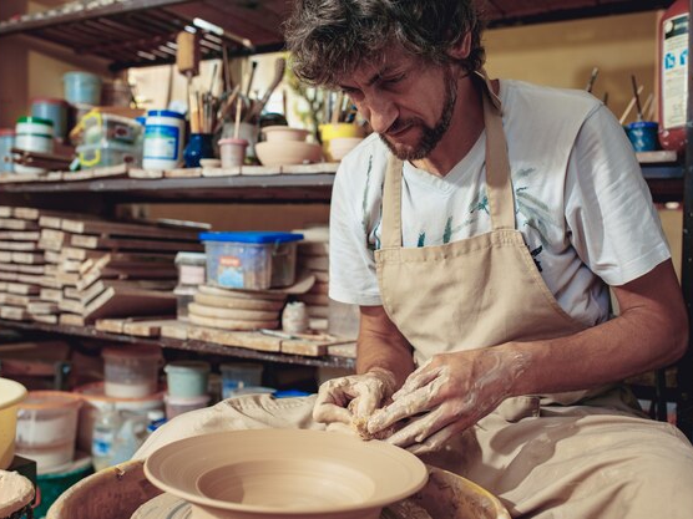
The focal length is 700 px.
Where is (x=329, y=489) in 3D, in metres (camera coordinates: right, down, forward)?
(-0.03, 0.42, 1.28)

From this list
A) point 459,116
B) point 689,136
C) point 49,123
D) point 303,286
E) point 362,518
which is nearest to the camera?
point 362,518

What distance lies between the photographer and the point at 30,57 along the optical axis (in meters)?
4.00

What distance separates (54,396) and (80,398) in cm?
12

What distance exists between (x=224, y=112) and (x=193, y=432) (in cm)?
192

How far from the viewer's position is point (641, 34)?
14.0 ft

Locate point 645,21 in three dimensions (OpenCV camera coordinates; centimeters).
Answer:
(180, -144, 426)

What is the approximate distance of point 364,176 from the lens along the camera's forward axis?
1871mm

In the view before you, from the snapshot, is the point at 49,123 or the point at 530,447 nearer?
the point at 530,447

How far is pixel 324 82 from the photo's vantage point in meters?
1.57

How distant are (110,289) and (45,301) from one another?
49 cm

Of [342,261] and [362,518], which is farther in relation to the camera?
[342,261]

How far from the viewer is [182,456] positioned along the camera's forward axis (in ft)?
4.10

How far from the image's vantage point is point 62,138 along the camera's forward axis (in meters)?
3.76

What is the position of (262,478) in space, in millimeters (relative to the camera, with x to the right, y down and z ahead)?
(-157, 408, 1298)

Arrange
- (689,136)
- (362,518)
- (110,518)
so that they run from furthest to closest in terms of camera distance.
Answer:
(689,136)
(110,518)
(362,518)

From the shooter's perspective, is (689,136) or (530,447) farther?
(689,136)

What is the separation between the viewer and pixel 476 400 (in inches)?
53.3

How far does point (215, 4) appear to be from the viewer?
3.33 m

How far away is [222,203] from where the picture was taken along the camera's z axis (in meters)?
4.30

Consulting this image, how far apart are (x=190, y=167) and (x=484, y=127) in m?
1.74

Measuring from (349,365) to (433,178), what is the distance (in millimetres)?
1045

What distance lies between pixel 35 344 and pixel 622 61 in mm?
3872
